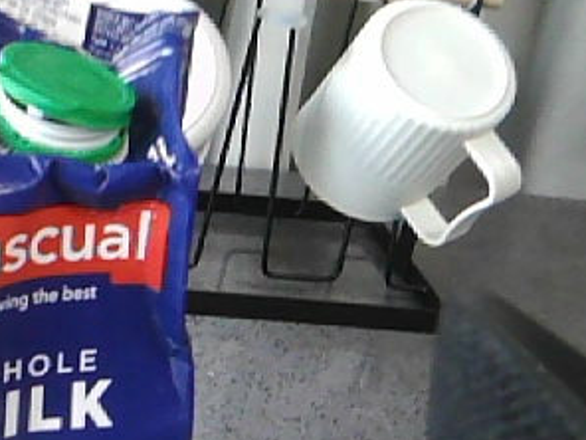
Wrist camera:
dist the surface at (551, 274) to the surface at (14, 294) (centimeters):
48.7
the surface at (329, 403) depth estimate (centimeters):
45.3
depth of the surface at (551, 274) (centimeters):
62.8
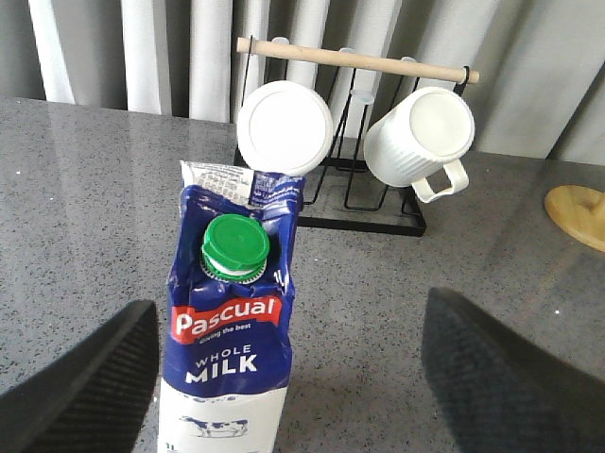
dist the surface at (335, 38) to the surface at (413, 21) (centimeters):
10.7
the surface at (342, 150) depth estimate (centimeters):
63.3
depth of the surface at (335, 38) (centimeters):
61.3
